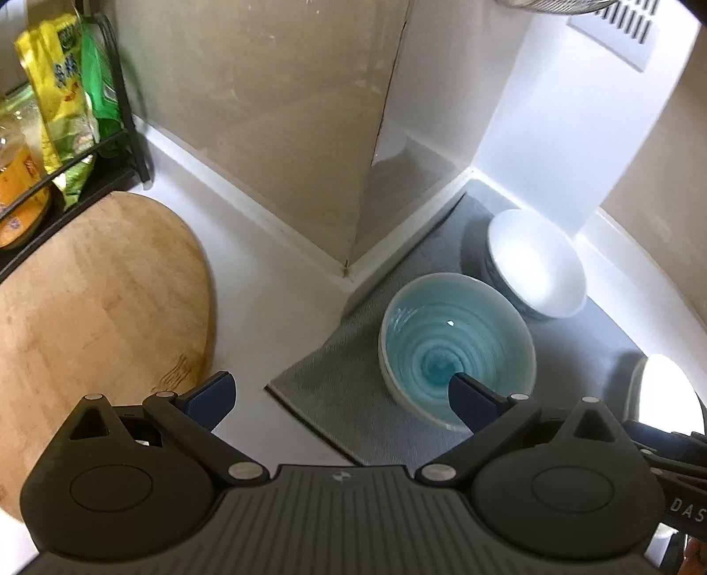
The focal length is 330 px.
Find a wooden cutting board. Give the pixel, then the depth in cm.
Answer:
(89, 319), 21.4 cm

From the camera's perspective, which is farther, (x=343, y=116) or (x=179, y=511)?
(x=343, y=116)

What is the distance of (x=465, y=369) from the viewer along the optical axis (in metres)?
0.25

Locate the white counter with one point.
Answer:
[274, 283]

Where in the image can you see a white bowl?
(535,263)

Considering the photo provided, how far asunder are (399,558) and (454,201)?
0.32 meters

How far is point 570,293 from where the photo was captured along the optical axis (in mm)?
263

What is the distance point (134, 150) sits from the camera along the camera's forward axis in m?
0.29

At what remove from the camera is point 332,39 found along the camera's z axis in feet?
0.37

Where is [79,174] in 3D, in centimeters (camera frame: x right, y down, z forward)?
(-28.5, -13.0, 24.8)

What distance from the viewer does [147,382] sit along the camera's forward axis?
20.0 cm

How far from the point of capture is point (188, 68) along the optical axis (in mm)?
189

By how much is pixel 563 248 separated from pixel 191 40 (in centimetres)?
37.4

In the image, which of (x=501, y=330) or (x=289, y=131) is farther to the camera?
(x=501, y=330)

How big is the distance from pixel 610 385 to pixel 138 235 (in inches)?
20.16

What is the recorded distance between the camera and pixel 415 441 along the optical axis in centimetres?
22.1

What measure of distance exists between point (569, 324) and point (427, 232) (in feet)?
0.62

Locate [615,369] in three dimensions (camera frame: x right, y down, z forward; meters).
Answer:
(0.308, 0.085, 0.272)

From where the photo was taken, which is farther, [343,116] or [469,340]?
[469,340]

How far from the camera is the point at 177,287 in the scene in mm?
245

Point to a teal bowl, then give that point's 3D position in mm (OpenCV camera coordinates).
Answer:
(458,350), at (93, 45, 258)
